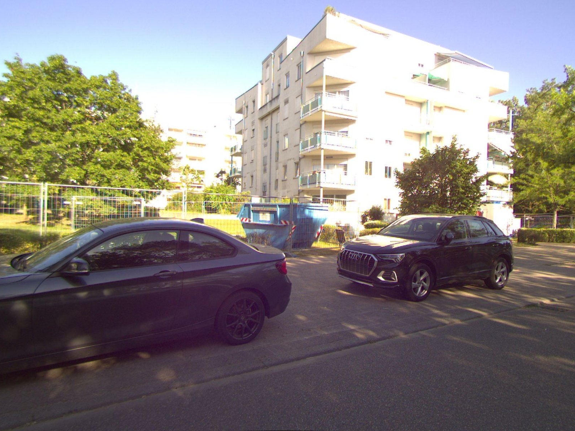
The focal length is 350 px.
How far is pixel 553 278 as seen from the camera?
9.21 m

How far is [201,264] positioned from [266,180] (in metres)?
33.9

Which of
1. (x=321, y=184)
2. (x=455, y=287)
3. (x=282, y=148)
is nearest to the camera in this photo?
(x=455, y=287)

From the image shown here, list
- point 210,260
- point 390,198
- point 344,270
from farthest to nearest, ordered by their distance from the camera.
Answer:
point 390,198 → point 344,270 → point 210,260

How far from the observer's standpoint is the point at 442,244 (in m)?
6.96

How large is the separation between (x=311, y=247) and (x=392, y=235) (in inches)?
270

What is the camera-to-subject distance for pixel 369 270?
655 cm

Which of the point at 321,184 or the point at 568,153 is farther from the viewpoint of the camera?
the point at 321,184

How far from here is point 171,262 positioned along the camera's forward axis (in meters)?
3.89

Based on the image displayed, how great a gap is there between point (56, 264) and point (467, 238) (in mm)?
7159

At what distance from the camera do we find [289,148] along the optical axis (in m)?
31.7

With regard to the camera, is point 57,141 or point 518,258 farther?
point 57,141

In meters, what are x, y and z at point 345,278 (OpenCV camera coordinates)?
(1.21, 1.27, 7.38)

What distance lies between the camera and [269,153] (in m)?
36.9

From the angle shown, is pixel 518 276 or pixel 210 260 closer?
pixel 210 260

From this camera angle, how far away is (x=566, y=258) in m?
13.6

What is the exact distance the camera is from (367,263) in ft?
21.8

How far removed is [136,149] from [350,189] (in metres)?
15.9

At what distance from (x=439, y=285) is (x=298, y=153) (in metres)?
23.3

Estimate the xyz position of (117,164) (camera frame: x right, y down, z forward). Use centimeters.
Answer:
(-1079, -310, 2243)

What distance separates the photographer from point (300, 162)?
29830mm

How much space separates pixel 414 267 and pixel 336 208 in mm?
19873

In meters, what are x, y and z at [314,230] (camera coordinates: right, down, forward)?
(1.08, 0.56, 14.29)
